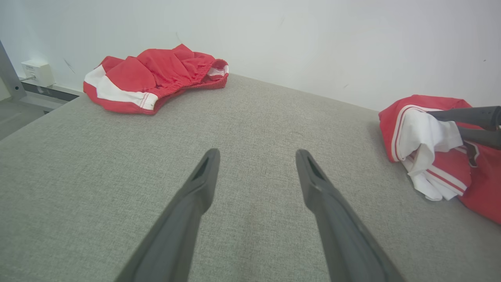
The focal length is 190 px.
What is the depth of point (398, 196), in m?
0.238
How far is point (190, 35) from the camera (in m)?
0.604
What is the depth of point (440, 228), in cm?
21.7
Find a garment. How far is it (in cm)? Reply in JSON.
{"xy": [131, 84], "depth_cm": 29.2}
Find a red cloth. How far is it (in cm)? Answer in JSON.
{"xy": [453, 165], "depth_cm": 24.8}
